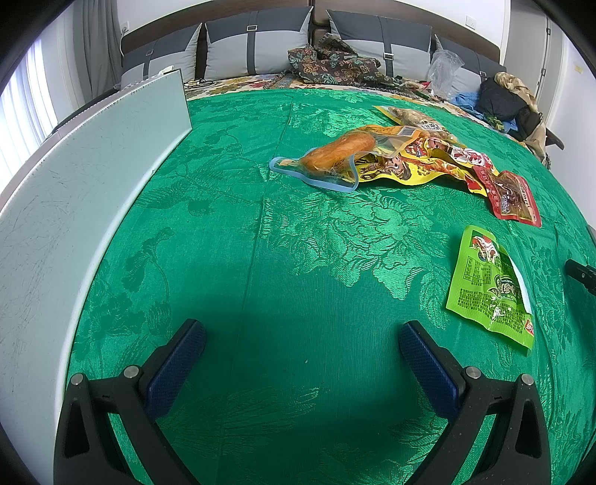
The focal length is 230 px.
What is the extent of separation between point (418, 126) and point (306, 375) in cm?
29.9

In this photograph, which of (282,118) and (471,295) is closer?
(471,295)

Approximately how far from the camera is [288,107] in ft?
1.011

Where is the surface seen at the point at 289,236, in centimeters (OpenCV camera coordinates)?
(-0.8, -1.3, 15.0)

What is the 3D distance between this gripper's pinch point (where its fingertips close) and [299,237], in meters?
0.051

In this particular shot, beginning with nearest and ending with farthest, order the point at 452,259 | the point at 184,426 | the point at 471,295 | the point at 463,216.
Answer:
the point at 184,426, the point at 471,295, the point at 452,259, the point at 463,216

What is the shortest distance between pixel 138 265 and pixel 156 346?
65mm

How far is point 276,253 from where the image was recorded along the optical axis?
0.465 ft

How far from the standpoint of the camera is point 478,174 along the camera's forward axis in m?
0.189

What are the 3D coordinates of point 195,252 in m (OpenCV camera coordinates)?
(-0.070, -0.003, 0.143)

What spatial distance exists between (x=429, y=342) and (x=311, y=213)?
0.114m

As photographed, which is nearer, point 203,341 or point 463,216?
point 203,341

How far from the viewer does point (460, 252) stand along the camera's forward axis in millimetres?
131

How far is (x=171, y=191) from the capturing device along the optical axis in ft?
0.604

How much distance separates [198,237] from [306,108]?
280 millimetres

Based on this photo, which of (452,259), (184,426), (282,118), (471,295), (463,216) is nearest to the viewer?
(184,426)

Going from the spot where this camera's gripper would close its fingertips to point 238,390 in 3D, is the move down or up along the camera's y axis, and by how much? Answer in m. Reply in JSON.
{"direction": "down", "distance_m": 0.030}

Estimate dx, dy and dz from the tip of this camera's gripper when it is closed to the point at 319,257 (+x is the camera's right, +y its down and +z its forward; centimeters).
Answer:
(1.1, -3.4, 0.9)

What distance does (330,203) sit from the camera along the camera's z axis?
0.170m

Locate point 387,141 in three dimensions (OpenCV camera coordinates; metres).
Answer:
(0.086, -0.114, 0.198)

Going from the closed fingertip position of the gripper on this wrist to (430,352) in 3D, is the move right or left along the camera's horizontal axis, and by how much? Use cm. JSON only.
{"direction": "right", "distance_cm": 5.3}

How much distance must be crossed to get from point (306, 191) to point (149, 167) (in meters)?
0.176

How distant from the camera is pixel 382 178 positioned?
190 mm

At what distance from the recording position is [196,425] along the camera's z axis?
82 millimetres

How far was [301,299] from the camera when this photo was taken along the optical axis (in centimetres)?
12.4

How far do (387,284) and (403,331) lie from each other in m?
0.032

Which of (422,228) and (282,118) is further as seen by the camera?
(282,118)
